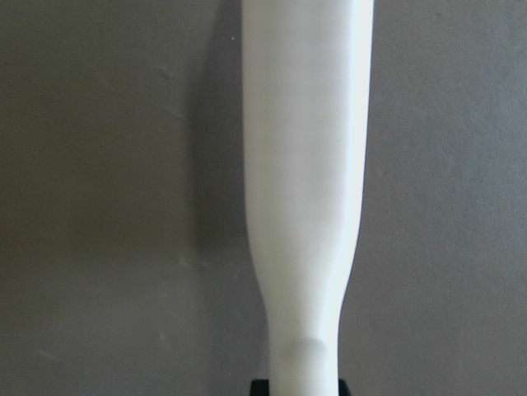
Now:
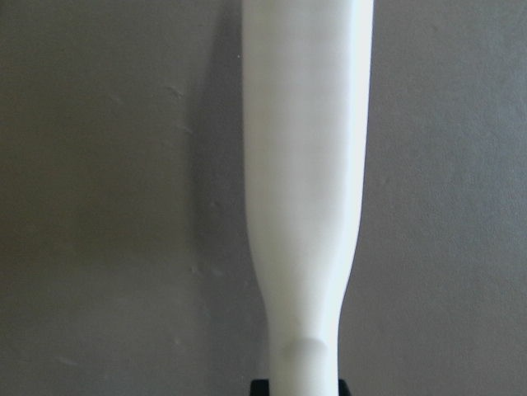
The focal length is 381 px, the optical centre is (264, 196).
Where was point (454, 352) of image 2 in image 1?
[448, 352]
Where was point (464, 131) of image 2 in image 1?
[466, 123]
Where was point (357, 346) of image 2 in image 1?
[350, 344]
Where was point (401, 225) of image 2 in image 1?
[398, 220]
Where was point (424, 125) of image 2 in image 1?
[424, 116]
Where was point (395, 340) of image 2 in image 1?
[389, 338]
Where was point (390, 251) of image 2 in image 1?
[386, 246]
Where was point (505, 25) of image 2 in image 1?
[510, 14]
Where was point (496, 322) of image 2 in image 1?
[493, 322]
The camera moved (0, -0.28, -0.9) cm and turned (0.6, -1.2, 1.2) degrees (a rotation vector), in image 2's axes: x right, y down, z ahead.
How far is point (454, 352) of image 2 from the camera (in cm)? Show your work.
In image 1: (448, 352)
Lens distortion: small
Corrected for the turn = (448, 352) rotated by (-0.6, 1.2, -1.2) degrees = (462, 354)
Disparity in x = 462 - 454 = 8 px, too small to triangulate
Depth by eye ≈ 20.9 cm
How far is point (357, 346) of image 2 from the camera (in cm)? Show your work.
In image 1: (350, 344)
Lens distortion: small
Corrected for the turn = (350, 344) rotated by (-0.6, 1.2, -1.2) degrees = (362, 347)
Disparity in x = 362 - 357 = 5 px, too small to triangulate
Depth by eye ≈ 20.9 cm
